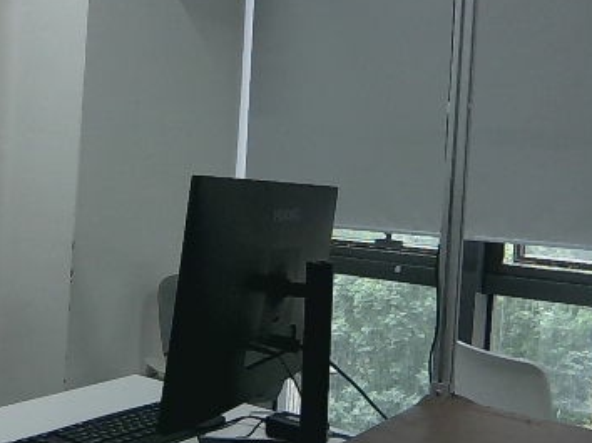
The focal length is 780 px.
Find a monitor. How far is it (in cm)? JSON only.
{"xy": [253, 303], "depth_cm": 108.2}
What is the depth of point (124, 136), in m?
2.409
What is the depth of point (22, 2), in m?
2.361
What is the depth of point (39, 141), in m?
2.318
